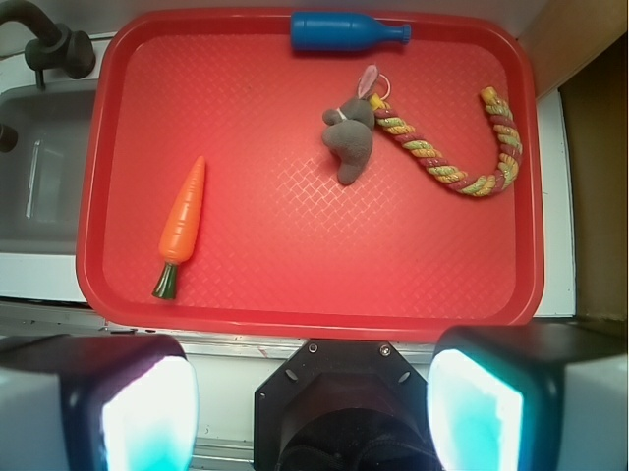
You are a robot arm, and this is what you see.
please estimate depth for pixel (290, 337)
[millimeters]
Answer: 294 mm
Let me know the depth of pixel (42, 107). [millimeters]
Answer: 344 mm
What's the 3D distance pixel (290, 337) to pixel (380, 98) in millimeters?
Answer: 248 mm
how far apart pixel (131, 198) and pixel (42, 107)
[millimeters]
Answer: 170 mm
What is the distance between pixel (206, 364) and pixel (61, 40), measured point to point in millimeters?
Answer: 364 mm
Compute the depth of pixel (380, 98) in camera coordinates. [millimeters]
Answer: 320 mm
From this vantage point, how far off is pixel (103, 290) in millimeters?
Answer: 306 mm
